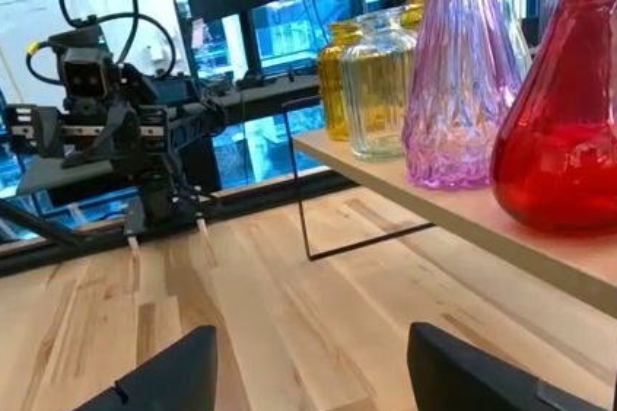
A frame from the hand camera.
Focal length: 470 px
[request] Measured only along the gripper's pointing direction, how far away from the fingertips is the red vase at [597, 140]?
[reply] The red vase at [597, 140] is 0.076 m ahead.
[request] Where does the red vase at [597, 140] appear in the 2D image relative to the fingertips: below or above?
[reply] In the 2D image, the red vase at [597, 140] is above the fingertips.
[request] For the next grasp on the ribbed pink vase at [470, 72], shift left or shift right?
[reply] Easy: right.
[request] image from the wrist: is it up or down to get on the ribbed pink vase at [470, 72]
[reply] Shift up.
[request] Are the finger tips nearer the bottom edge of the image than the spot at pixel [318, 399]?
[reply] No.
